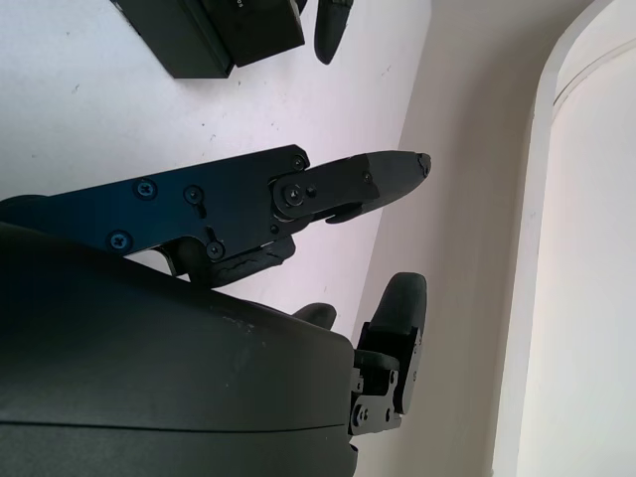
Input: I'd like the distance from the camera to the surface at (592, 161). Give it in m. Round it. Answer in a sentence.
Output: The z-distance from the camera to the surface at (592, 161) is 0.62 m.
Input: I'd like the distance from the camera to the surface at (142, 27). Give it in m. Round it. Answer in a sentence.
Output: The z-distance from the camera to the surface at (142, 27) is 0.20 m.
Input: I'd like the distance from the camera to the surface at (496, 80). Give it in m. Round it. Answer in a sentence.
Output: The z-distance from the camera to the surface at (496, 80) is 0.67 m.
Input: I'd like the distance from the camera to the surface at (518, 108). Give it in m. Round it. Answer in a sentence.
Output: The z-distance from the camera to the surface at (518, 108) is 0.65 m.
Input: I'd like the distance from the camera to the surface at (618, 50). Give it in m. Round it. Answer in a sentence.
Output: The z-distance from the camera to the surface at (618, 50) is 0.67 m.
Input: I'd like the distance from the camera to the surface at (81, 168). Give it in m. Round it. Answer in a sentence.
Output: The z-distance from the camera to the surface at (81, 168) is 0.20 m.
